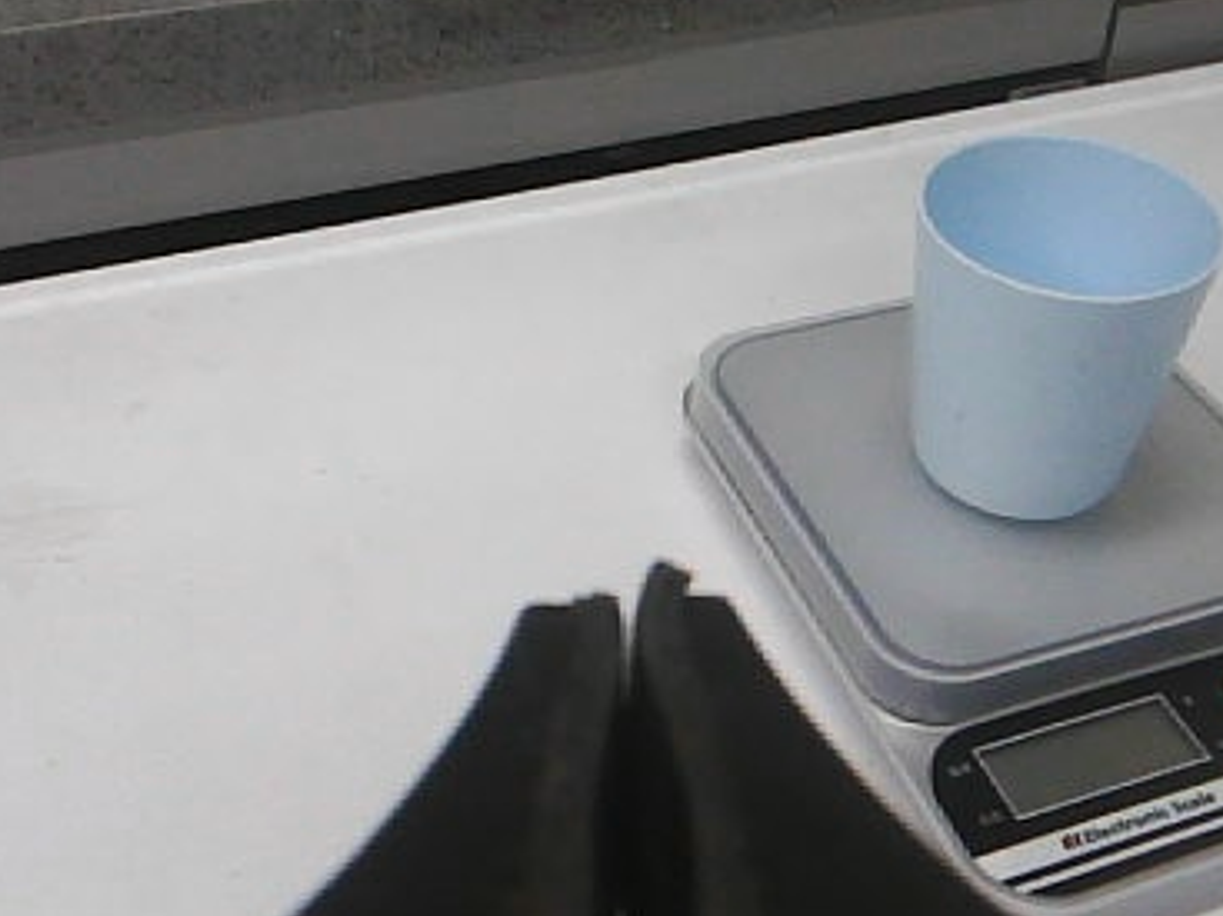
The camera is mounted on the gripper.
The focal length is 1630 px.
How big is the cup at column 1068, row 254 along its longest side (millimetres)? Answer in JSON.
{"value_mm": 99}

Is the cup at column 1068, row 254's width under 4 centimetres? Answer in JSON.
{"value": false}

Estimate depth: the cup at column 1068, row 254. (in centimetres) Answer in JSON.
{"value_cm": 44.1}

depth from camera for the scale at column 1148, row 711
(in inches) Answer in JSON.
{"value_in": 16.1}

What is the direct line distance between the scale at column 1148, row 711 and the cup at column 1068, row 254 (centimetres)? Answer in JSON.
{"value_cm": 12.0}

